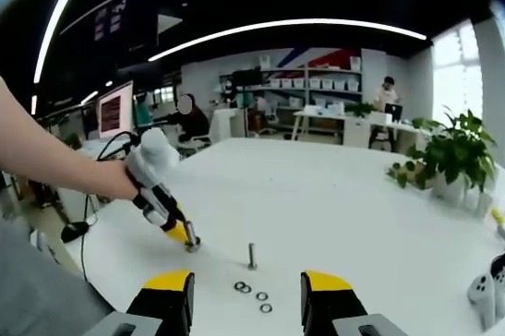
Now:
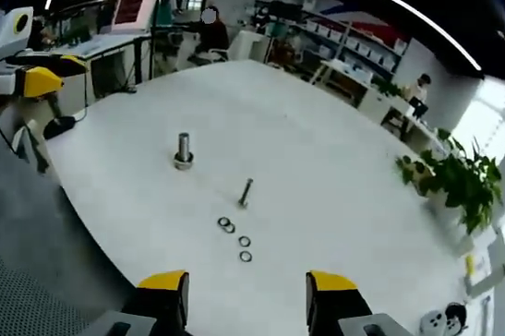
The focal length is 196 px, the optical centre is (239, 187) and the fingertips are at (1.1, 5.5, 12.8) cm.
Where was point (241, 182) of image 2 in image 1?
[247, 248]
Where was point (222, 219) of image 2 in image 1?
[238, 283]
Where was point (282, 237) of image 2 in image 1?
[295, 283]
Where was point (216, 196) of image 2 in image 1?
[228, 265]
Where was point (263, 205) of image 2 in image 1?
[271, 261]
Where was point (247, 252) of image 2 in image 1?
[267, 304]
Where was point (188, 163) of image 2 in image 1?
[197, 246]
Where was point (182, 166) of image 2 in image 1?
[192, 249]
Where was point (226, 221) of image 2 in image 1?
[242, 284]
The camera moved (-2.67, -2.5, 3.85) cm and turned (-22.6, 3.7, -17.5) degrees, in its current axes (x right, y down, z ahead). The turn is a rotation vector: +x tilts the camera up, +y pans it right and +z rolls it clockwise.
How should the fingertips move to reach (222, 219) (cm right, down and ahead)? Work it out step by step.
Match in image 1: (238, 283)
Lens distortion: too large to triangulate
Depth ≈ 29.9 cm
Right of the camera = (x - centre x) × depth / focal length = (222 - 239) × 29.9 / 196 = -2.6 cm
Down from the camera = (y - centre y) × depth / focal length = (219 - 187) × 29.9 / 196 = 4.9 cm
Offset = (right, down, depth) - fingertips = (-2.6, 4.9, 29.9) - (1.1, 5.5, 12.8) = (-3.7, -0.6, 17.1) cm
Between the fingers? no
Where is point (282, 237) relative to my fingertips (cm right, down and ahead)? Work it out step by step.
Match in image 1: (295, 283)
Lens distortion: too large to triangulate
Depth ≈ 29.9 cm
Right of the camera ≈ 6.7 cm
Down from the camera ≈ 7.9 cm
Offset = (right, down, depth) - fingertips = (6.7, 7.9, 29.9) - (1.1, 5.5, 12.8) = (5.6, 2.4, 17.1) cm
Between the fingers? no
